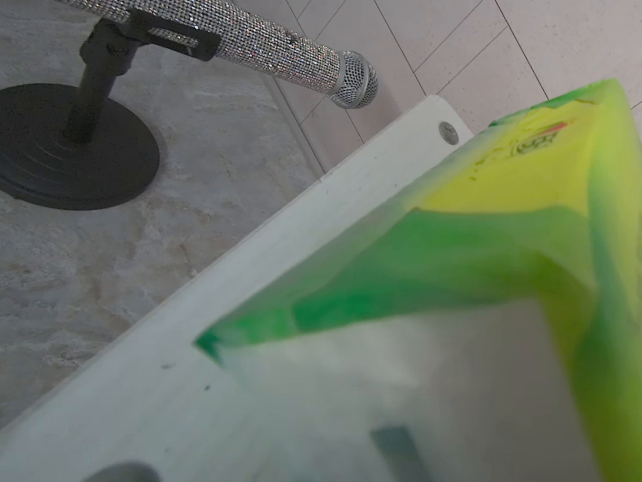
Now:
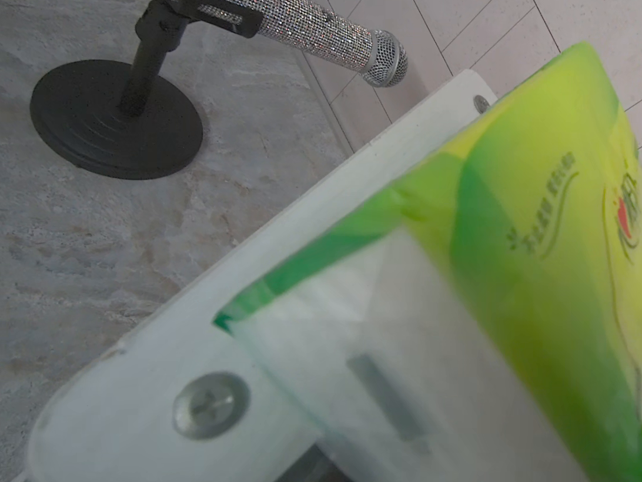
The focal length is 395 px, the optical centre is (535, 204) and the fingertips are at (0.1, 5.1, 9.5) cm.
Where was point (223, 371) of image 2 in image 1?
[129, 460]
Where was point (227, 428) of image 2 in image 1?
out of view
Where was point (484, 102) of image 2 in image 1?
[450, 129]
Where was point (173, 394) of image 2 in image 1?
out of view
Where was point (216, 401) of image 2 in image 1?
out of view
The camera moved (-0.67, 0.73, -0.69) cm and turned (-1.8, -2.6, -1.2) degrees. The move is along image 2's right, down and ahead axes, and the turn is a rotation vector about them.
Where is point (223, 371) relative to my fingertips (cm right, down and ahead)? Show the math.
In image 1: (129, 460)
Lens distortion: small
Without the rotation = (129, 460) rotated by (1.8, 2.6, 1.2) degrees = (166, 424)
Disparity in x = 166 - 223 = -57 px
Pixels from centre = 166 - 535 = -369 px
Depth = (focal length · move right - pixels from centre · move ahead) / disparity = (395 · (-0.67) - (-369) · (-0.69)) / (-57) = (-264.65 - 254.61) / (-57) = -519.26 / (-57) = 9.1 cm
Right of the camera ≈ -7.2 cm
Down from the camera ≈ 3.6 cm
Offset = (right, down, depth) - fingertips = (-7.2, 3.6, 9.1) - (0.1, 5.1, 9.5) = (-7.3, -1.5, -0.4) cm
Between the fingers? no
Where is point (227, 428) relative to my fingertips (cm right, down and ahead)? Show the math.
In image 1: out of view, so can't triangulate
Estimated depth ≈ 8.3 cm
Right of the camera ≈ -6.5 cm
Down from the camera ≈ 4.4 cm
Offset = (right, down, depth) - fingertips = (-6.5, 4.4, 8.3) - (0.1, 5.1, 9.5) = (-6.6, -0.7, -1.2) cm
Between the fingers? no
